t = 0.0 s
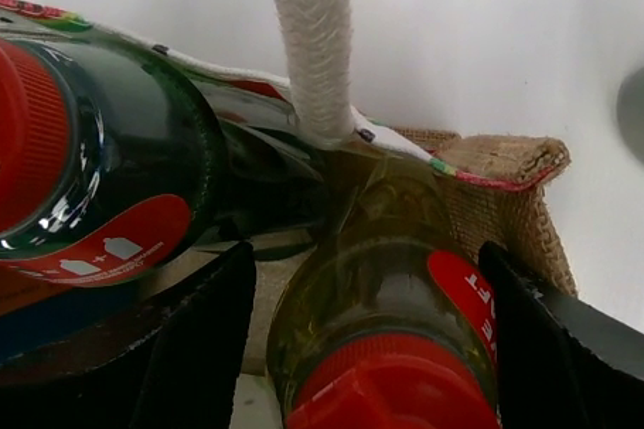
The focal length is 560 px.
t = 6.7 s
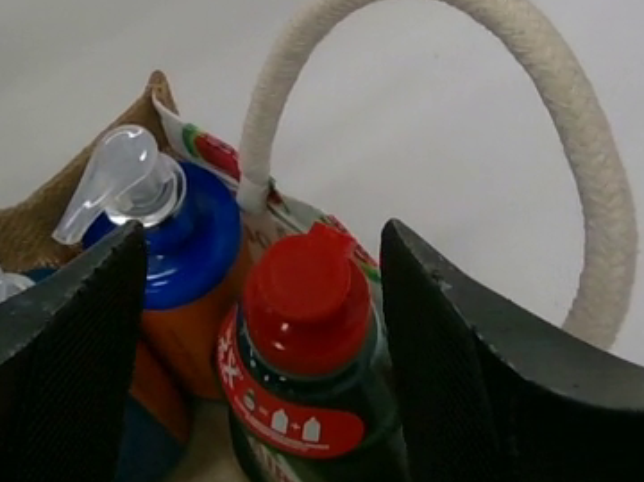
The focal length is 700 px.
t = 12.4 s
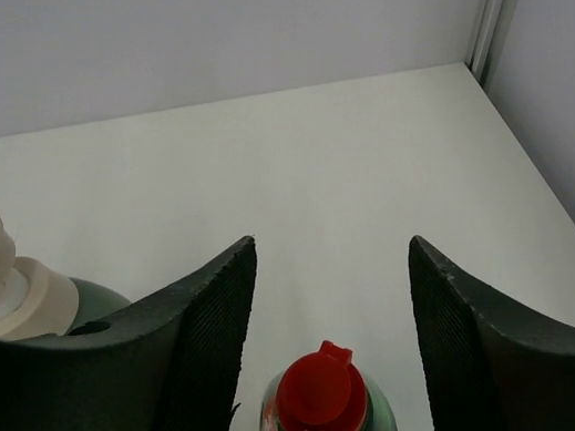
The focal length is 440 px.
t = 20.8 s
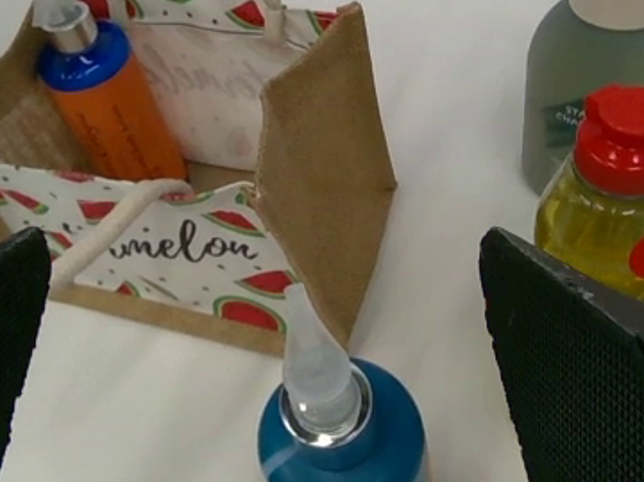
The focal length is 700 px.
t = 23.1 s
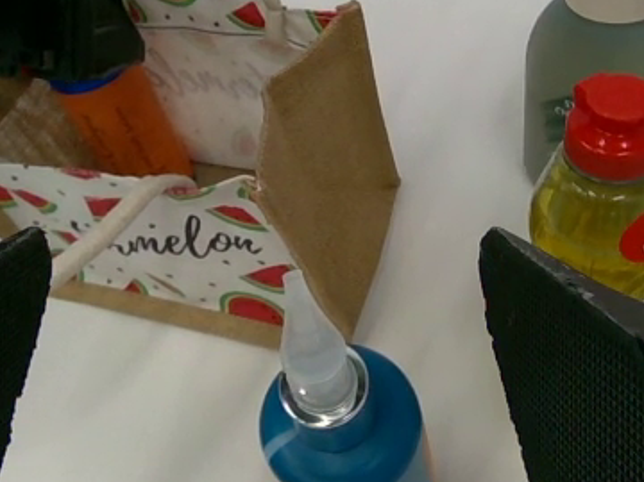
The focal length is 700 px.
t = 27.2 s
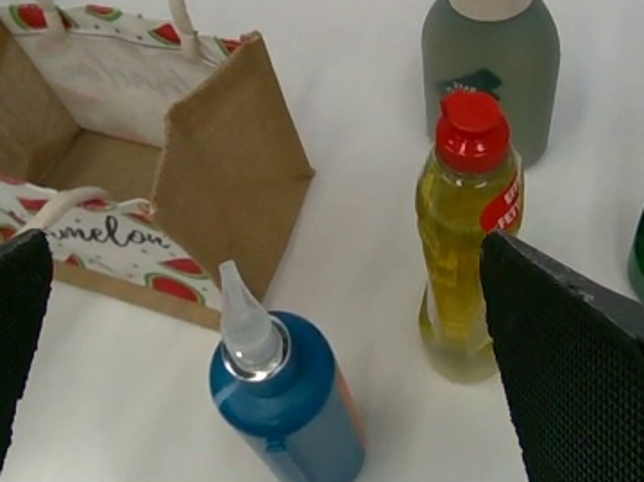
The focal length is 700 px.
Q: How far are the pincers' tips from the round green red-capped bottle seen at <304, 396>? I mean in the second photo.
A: approx. 4.7 cm
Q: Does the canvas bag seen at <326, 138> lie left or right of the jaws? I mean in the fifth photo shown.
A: right
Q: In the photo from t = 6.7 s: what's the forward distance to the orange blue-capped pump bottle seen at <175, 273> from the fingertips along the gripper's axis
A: approx. 3.4 cm
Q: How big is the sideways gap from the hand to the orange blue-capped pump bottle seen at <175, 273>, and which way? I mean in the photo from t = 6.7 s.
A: 3.0 cm left
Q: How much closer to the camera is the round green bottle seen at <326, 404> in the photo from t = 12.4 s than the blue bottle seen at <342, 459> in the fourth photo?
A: 8.1 cm
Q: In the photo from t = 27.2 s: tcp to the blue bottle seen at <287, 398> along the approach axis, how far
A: approx. 2.4 cm
